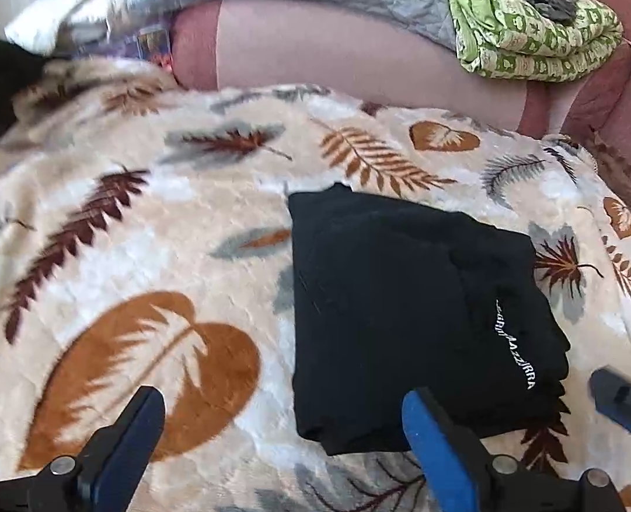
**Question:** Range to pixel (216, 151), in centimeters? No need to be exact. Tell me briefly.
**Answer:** Pixel (216, 151) appears at a camera distance of 38 cm.

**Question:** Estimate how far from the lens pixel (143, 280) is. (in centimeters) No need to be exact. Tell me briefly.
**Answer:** From where the picture was taken, pixel (143, 280) is about 24 cm away.

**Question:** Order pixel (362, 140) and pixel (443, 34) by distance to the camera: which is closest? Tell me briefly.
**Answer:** Pixel (362, 140) and pixel (443, 34) differ in depth, and the closer of them is pixel (362, 140).

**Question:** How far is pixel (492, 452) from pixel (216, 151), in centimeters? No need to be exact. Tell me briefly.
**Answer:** Measured in 3D, the distance from pixel (492, 452) to pixel (216, 151) is 38 cm.

